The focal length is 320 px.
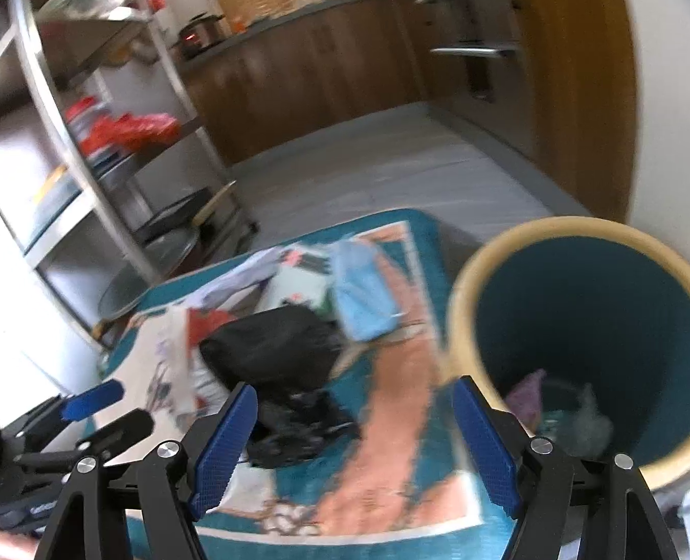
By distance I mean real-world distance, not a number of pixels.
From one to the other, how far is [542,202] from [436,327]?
2.122 feet

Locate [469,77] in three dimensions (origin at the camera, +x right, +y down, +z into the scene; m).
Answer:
(0.389, -0.662, 0.800)

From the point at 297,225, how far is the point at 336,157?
1.841ft

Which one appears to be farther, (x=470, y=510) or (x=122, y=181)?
(x=122, y=181)

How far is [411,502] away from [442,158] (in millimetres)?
1112

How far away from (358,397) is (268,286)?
0.139 metres

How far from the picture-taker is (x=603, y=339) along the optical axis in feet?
0.878

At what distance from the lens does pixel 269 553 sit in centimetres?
14.8

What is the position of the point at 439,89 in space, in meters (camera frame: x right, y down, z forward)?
(0.402, -0.847, 1.153)

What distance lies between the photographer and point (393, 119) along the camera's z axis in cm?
152.8

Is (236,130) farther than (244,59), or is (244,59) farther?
(236,130)

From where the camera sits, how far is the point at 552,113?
46.8 centimetres

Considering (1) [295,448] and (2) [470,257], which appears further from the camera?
(2) [470,257]

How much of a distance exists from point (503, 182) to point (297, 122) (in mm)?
1159

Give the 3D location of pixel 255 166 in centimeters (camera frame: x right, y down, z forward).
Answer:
(-51.3, -65.7, 166.9)

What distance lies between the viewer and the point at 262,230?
106.1 centimetres

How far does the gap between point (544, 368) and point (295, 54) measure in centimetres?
165.5

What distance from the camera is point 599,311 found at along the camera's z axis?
0.258 meters

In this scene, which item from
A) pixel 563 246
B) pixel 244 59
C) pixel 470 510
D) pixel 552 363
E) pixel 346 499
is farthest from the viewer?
pixel 244 59

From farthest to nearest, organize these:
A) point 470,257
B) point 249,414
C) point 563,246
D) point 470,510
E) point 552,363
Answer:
point 470,257
point 552,363
point 563,246
point 470,510
point 249,414

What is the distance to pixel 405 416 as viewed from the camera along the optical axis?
0.202m

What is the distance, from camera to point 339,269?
254mm

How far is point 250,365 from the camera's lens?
0.174 meters
